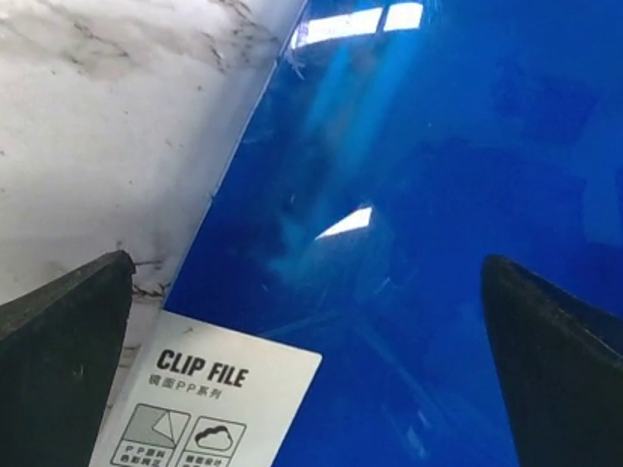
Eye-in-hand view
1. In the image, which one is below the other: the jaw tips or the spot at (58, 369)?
the spot at (58, 369)
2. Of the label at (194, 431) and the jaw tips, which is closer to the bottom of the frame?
the label at (194, 431)
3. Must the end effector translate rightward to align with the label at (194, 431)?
no
